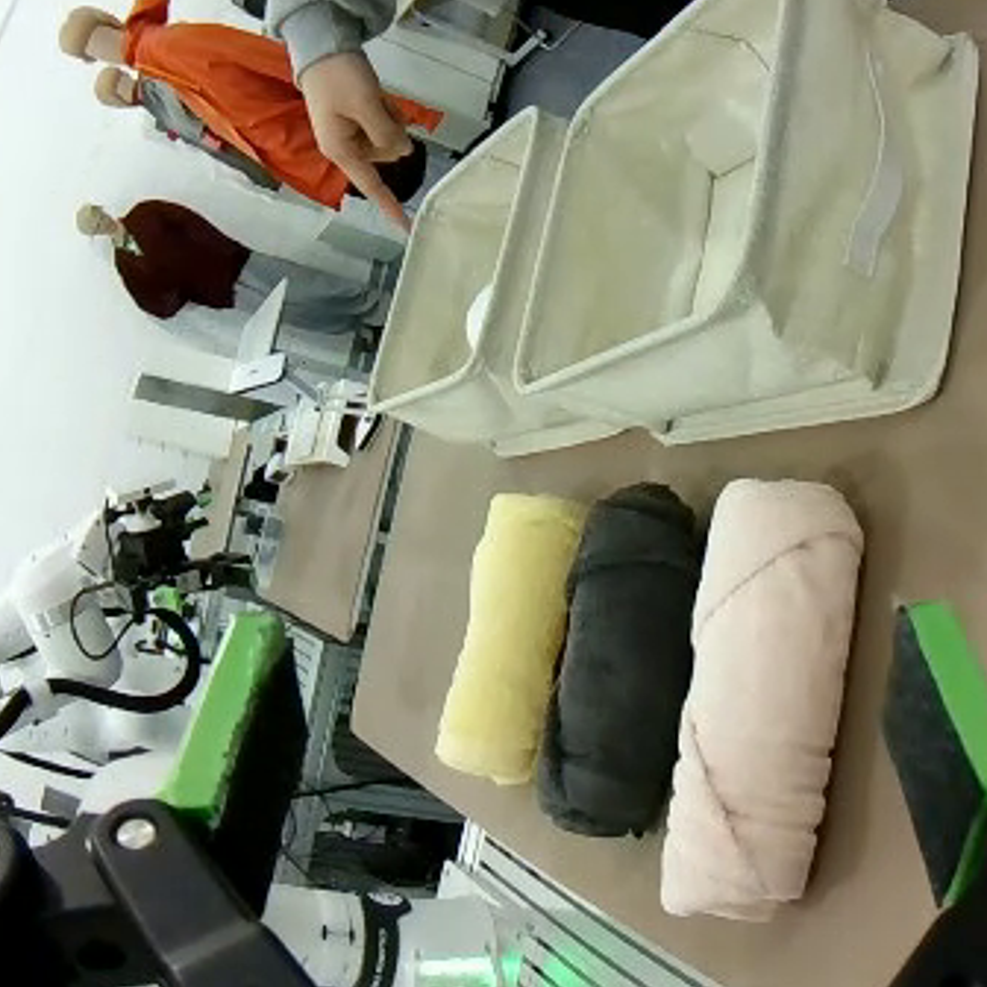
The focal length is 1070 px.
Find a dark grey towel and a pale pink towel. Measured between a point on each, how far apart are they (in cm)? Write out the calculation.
Dark grey towel: at (609, 738), depth ≈ 57.7 cm
Pale pink towel: at (774, 615), depth ≈ 48.1 cm
Gap in the image plane ≈ 12.3 cm
Depth gap = 57.7 - 48.1 = 9.6 cm
Total distance = sqrt(gap in the image plane^2 + depth gap^2) = sqrt(12.3^2 + 9.6^2) = 15.6 cm
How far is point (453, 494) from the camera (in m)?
1.088
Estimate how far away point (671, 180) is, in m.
0.768
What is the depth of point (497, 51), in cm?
465.8
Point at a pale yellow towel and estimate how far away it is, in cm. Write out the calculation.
Position in the image: (492, 703)
Opposite edges: (483, 773), (538, 497)
Size in the image = sqrt((538 - 483)^2 + (773 - 497)^2) = 281 px
Actual size ≈ 20.7 cm
Depth = focal length * actual size / size in the image = 1070 * 20.7 / 281 = 78.8 cm
